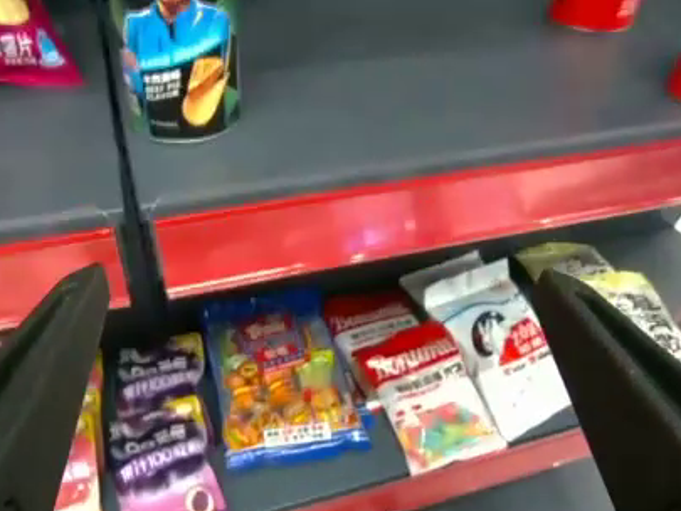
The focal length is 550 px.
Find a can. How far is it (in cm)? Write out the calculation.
Pixel: (177, 31)
Opposite edges: (121, 71), (237, 69)
Span in the image = √((237 - 121)² + (71 - 69)²) = 116 px
Actual span ≈ 6.1 cm
Depth = focal length · actual span / span in the image = 550 · 6.1 / 116 = 28.9 cm
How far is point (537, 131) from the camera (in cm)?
31.0
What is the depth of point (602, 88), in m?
0.35
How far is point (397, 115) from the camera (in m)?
0.32
